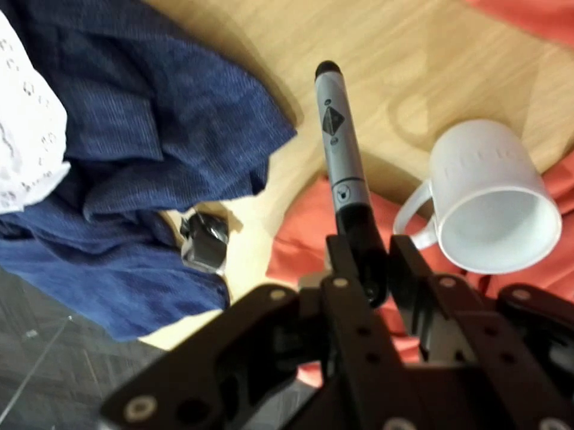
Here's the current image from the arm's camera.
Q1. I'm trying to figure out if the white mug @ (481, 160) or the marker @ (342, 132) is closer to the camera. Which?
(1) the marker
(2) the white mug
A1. 1

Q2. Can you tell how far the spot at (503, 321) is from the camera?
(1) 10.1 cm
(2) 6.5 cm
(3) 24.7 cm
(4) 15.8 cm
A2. 1

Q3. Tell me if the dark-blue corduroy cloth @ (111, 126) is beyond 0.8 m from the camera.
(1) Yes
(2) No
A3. 2

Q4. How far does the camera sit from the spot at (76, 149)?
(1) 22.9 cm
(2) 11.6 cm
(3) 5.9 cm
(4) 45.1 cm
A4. 4

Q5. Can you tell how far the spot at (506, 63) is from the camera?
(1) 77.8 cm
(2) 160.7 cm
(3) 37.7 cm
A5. 3

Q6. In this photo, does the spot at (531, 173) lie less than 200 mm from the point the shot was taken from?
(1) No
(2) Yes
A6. 1

